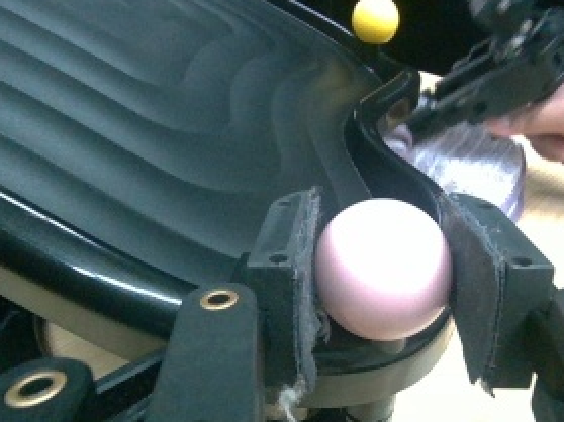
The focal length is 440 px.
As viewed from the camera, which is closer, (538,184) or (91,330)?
(91,330)

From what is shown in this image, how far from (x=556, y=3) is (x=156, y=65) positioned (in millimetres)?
243

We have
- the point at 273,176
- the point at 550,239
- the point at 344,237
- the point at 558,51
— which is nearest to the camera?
the point at 344,237

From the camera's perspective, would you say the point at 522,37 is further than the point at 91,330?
Yes

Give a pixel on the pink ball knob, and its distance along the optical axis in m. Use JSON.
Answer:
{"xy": [381, 277], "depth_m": 0.087}

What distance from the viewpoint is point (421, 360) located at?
11.2cm

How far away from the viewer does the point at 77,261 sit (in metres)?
0.106

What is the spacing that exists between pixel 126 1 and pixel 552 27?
0.248m

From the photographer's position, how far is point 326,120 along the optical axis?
23.6 centimetres

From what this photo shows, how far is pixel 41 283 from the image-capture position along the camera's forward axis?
10.5cm

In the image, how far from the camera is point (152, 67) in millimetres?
216

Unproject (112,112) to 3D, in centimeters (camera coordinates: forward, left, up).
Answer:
(18.6, 6.7, 4.0)

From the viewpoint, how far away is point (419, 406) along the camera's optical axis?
0.201m

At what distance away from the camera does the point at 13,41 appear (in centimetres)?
19.7

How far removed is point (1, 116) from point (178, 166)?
0.058 meters

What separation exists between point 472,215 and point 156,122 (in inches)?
5.61

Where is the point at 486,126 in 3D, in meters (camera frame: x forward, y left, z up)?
(0.297, -0.146, 0.061)

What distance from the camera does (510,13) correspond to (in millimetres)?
246
